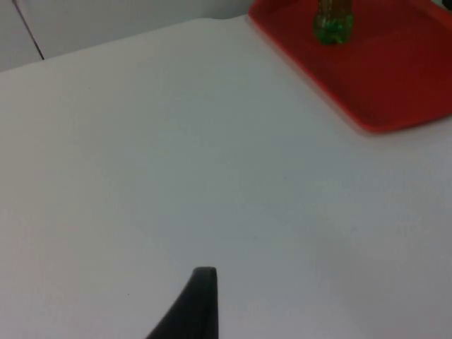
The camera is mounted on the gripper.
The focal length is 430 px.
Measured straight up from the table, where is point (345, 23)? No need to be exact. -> approximately 3 cm
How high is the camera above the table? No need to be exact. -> approximately 39 cm
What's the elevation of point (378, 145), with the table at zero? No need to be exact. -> approximately 0 cm
